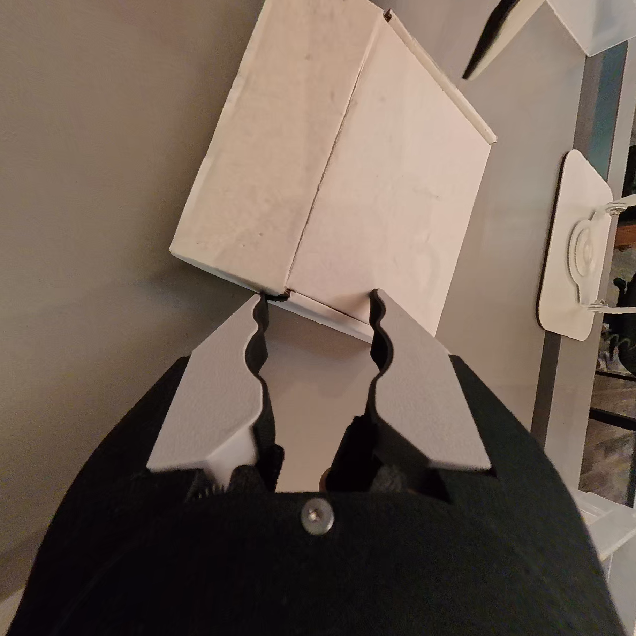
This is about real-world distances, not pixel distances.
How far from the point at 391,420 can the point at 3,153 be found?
183mm

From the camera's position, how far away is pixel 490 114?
0.884ft

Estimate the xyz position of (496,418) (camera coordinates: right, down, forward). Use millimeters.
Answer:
(46, 26, 71)

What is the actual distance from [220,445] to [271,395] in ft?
0.401

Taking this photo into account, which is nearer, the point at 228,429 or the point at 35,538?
the point at 228,429

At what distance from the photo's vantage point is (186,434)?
6.7 centimetres

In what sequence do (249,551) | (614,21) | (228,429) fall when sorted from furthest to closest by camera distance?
1. (614,21)
2. (228,429)
3. (249,551)

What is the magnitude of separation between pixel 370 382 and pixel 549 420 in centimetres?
32.9

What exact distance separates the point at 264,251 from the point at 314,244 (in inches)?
0.97

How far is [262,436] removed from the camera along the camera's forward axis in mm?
72

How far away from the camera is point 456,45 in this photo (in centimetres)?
24.0

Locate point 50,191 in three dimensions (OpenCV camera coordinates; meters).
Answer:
(-0.119, -0.056, 0.127)

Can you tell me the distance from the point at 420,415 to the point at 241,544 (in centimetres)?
4.8

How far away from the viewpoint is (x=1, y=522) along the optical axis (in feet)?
0.413

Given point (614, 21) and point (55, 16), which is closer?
point (55, 16)

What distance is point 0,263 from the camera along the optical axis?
0.121m

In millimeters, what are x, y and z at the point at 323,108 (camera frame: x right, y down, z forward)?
(3, -99, 135)

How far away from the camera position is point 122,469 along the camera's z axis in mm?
60

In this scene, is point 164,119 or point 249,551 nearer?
point 249,551

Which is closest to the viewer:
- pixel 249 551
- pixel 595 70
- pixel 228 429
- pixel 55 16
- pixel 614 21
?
pixel 249 551

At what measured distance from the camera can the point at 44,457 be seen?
132 mm

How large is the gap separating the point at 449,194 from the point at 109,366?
0.214 m

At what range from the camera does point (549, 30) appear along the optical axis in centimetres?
30.6
